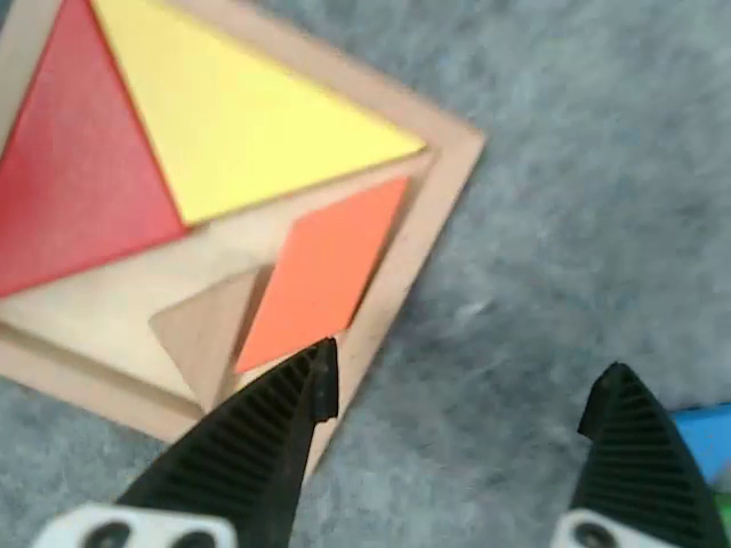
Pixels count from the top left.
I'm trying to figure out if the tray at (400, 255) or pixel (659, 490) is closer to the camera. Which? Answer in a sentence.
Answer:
Pixel (659, 490) sits closer.
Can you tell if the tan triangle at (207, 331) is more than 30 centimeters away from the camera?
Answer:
No
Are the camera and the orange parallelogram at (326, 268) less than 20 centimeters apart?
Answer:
Yes
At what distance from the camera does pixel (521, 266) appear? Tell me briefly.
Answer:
Estimated at 16.0 centimeters.
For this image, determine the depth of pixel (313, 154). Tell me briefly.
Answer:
Depth: 13.9 centimeters.
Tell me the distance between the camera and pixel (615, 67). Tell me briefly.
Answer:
Estimated at 15.3 centimeters.
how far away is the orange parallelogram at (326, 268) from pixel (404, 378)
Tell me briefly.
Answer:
Somewhere around 4.5 centimeters.
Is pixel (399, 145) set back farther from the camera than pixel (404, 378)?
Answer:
No
